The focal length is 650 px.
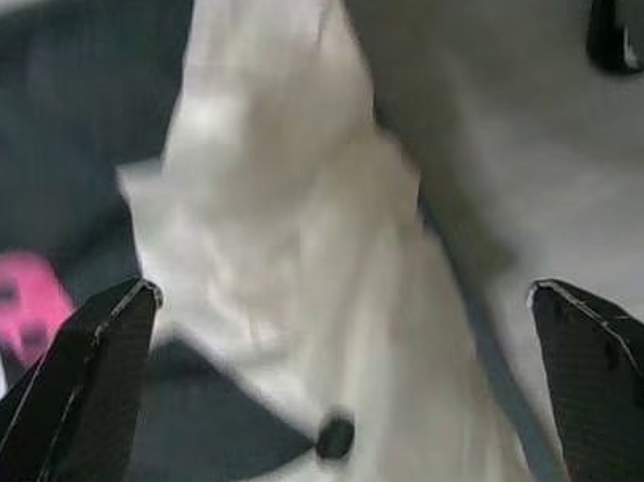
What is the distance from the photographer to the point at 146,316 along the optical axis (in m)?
0.10

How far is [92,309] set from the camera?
93 mm

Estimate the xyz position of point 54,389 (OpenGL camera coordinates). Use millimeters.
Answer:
(-32, -18, -76)

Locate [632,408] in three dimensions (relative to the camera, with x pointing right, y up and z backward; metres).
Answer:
(0.039, -0.021, -0.082)

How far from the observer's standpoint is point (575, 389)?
9.9 cm

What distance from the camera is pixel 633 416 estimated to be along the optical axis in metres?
0.08

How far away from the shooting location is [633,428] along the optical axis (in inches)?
3.21

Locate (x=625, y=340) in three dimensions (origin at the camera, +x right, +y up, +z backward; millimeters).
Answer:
(40, -13, -86)

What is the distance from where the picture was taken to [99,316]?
0.09 meters

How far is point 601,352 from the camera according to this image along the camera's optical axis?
0.297ft

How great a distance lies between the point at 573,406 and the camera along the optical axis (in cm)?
10.0

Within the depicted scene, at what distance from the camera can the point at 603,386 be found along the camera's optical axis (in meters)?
0.09
